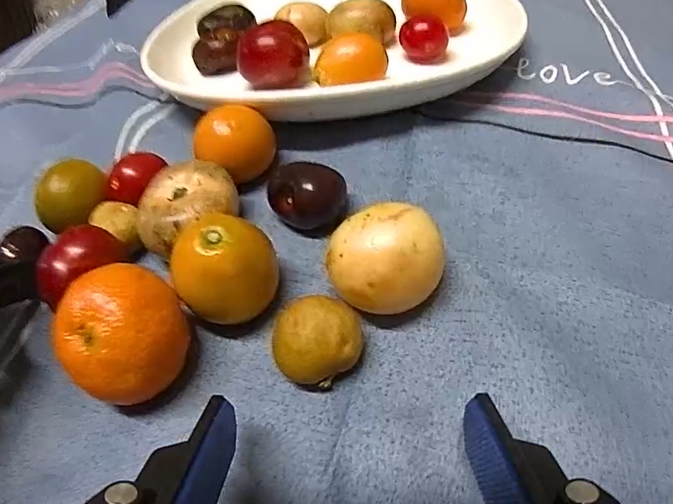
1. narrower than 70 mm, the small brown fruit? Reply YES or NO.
YES
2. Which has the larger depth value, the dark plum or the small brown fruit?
the dark plum
